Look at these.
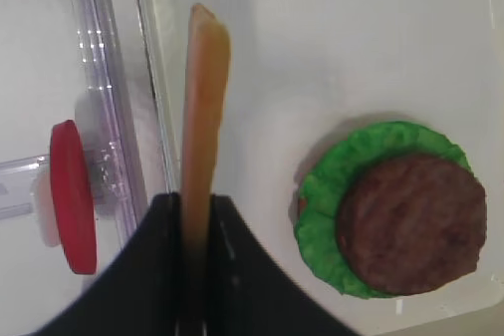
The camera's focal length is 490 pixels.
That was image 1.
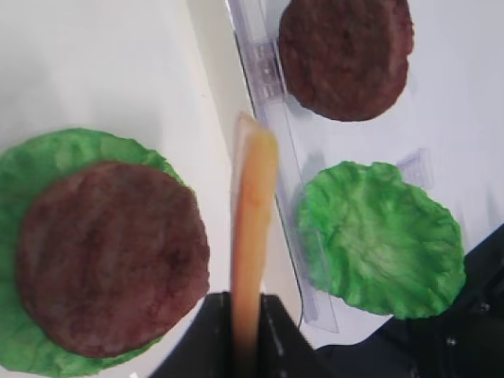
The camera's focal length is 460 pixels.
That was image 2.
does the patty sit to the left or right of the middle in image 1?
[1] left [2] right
2

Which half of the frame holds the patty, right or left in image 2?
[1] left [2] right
1

